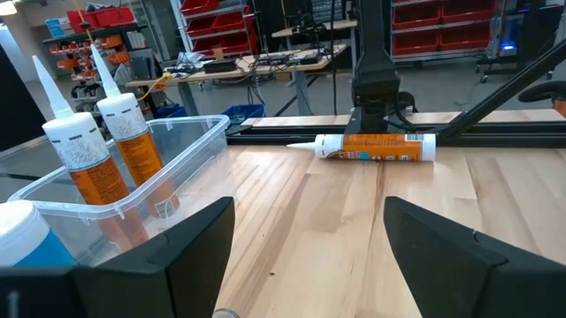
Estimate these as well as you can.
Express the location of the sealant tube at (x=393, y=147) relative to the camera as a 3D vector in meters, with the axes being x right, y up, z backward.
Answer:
(0.194, 0.026, -0.509)
